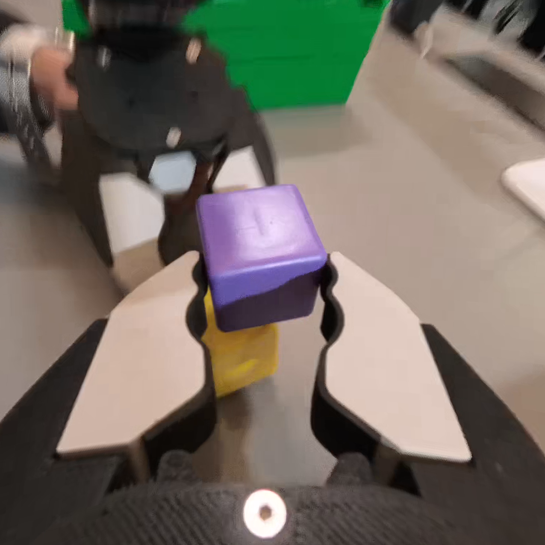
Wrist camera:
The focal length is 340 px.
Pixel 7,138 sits 30.3 cm from the camera.
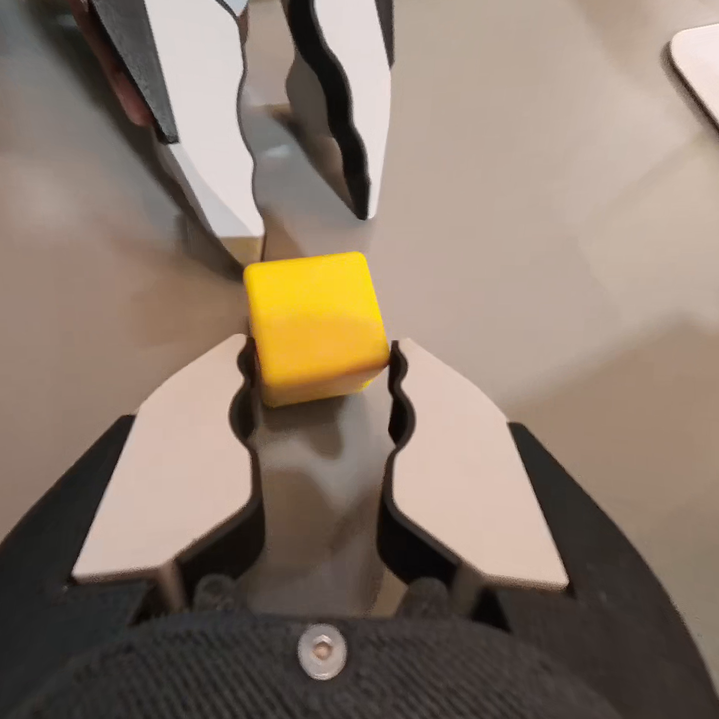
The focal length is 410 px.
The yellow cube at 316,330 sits 12.9 cm from the camera.
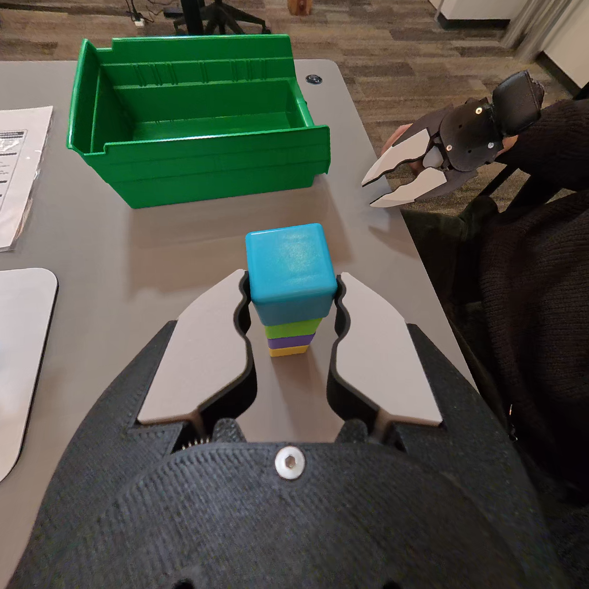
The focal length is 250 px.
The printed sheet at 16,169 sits 36.0 cm from the camera.
